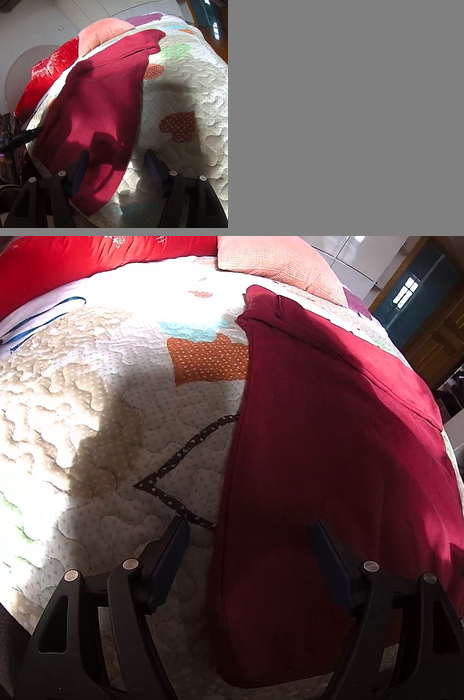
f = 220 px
Operator: what depth is the point at x=409, y=495 at
Give it in inches.
Robot: 6.4 inches
Operator: How far off is the dark red garment at pixel x=341, y=450 from whoever took this picture (inches)?
Robot: 6.3 inches
Operator: Depth estimate for the point at x=321, y=515, please. Give it in inches.
Robot: 5.2 inches
Operator: Roughly how far is the point at x=321, y=515 from the dark red garment at pixel x=341, y=450 in the actual scene (inches)?
Robot: 2.5 inches
Operator: i need the depth for the point at x=293, y=591
Give it in inches.
Robot: 4.2 inches
